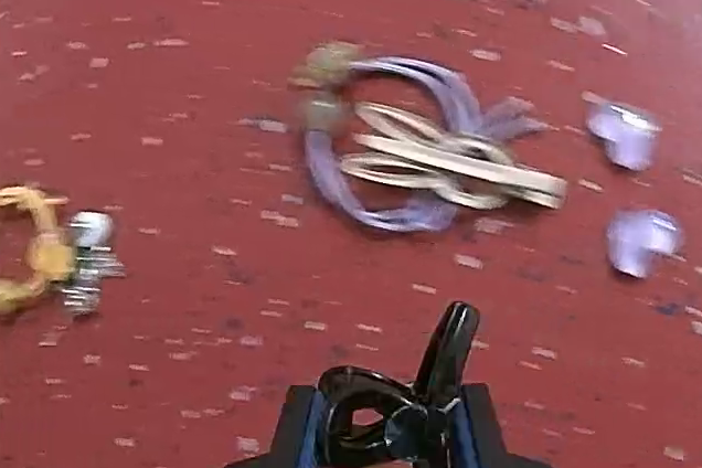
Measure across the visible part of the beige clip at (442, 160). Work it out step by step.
Physical size ~ 5.8 cm
Edge pixels: (356, 138), (565, 192)
Size in the image = sqrt((565 - 356)**2 + (192 - 138)**2) = 216 px
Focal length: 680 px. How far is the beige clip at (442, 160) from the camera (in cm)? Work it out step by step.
Distance from the camera = focal length * physical size / size in the image = 680 * 5.8 / 216 = 18.3 cm
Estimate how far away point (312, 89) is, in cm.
19.9
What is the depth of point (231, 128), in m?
0.213
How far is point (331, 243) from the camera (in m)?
0.197
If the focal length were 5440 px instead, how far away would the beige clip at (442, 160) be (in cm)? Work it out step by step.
Distance from the camera = focal length * physical size / size in the image = 5440 * 5.8 / 216 = 146.1 cm
